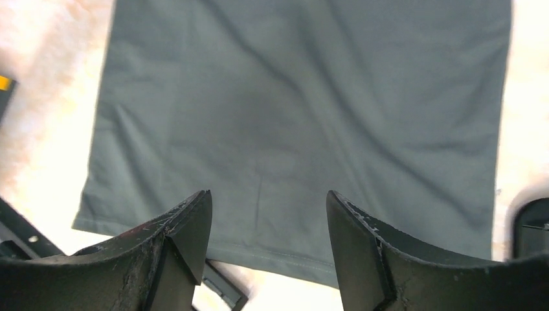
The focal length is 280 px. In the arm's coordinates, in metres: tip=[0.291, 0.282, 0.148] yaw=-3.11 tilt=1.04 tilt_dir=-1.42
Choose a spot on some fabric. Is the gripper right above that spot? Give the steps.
Fabric: pixel (277, 102)
Where the gripper would land: (296, 198)
Gap right in the image ~ -0.017 m
Gap up in the image ~ 0.098 m
Image right, in the arm's axes = (cos(yaw), sin(yaw)) = (cos(-3.11), sin(-3.11)) = (-1.000, -0.032)
Image up, in the arm's axes = (-sin(yaw), cos(yaw)) = (0.032, -1.000)
Move = gap right * image right + gap up * image up = -0.017 * (-1.000, -0.032) + 0.098 * (0.032, -1.000) = (0.020, -0.097) m
New position = tip + move = (0.291, 0.282) + (0.020, -0.097) = (0.311, 0.185) m
Length of the move = sqrt(0.020**2 + (-0.097)**2) = 0.099 m
Lined up (within 0.02 m)? 0.099 >= 0.02, so no
